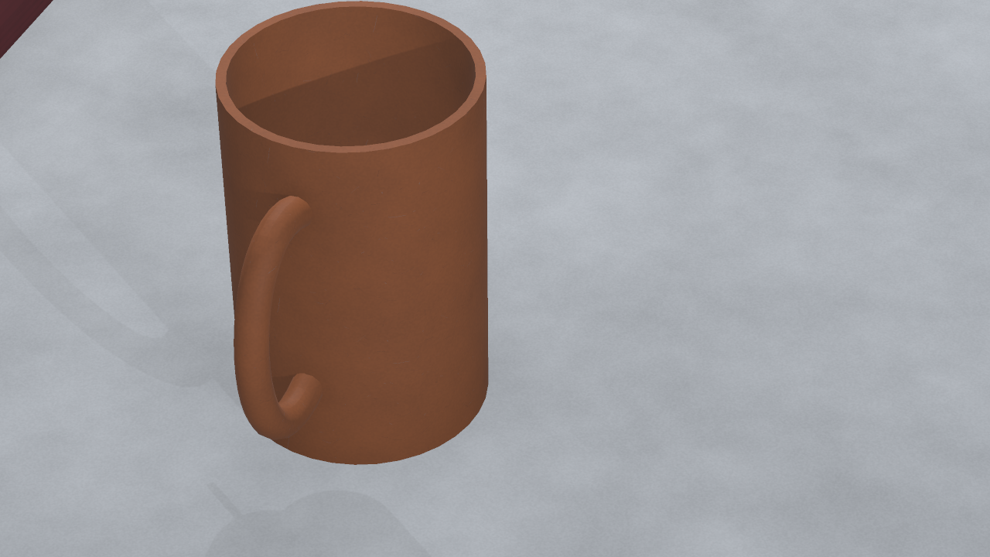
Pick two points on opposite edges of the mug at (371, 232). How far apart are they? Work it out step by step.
Actual size ≈ 7.5 cm
Edges: (227, 234), (486, 231)
Size in pixels = √((486 − 227)² + (234 − 231)²) = 259 px
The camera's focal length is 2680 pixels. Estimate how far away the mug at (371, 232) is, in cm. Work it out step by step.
Depth = focal length × actual size ÷ size in pixels = 2680 × 7.5 ÷ 259 = 77.6 cm
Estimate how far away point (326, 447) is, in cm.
79.9
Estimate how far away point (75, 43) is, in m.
0.981
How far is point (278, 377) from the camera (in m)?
0.790
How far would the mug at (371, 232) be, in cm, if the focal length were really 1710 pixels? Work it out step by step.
Depth = focal length × actual size ÷ size in pixels = 1710 × 7.5 ÷ 259 = 49.5 cm
